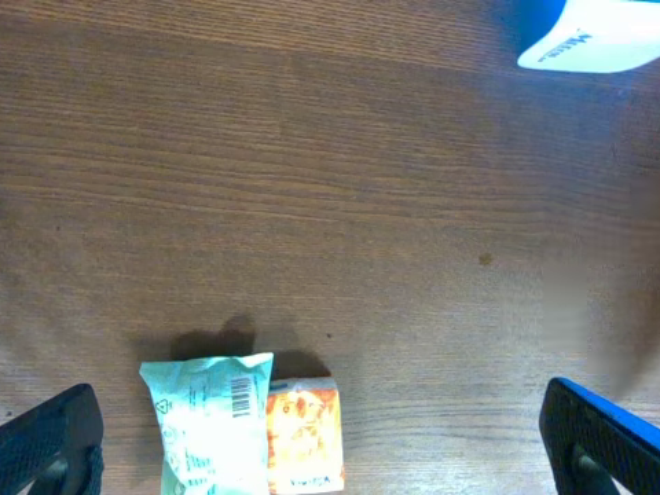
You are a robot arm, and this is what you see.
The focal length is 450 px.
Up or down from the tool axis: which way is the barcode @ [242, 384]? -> down
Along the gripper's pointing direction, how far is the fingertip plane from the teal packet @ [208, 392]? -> 13.4 cm
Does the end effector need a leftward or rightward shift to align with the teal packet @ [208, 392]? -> left
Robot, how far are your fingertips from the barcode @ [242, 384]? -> 19.5 cm
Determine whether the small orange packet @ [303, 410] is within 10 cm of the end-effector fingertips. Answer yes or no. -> no
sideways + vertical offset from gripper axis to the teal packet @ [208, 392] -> left: 7.1 cm, down: 12.7 cm
